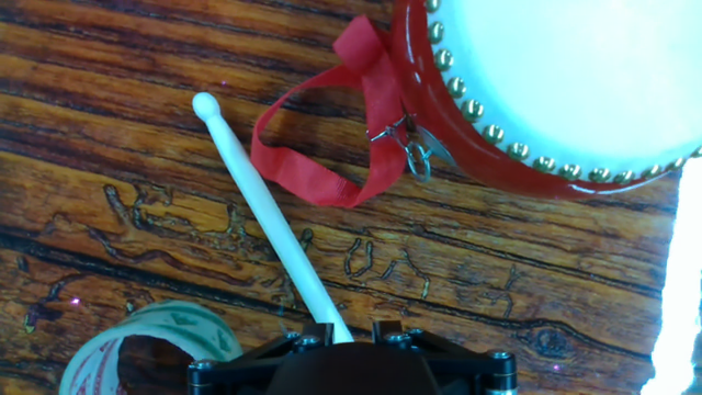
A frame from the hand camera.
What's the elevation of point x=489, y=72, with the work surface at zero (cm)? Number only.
11.4
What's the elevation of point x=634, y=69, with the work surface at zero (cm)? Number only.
11.6
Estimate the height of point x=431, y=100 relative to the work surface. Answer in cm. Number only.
8.7
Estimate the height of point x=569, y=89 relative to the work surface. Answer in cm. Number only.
11.5
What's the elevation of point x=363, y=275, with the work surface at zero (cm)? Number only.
0.0
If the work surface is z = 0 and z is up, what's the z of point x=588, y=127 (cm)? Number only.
11.3
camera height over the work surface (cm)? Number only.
32.6
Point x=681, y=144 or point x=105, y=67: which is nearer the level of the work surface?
point x=105, y=67
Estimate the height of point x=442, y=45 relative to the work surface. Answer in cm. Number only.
10.7
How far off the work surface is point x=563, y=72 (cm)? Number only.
11.6
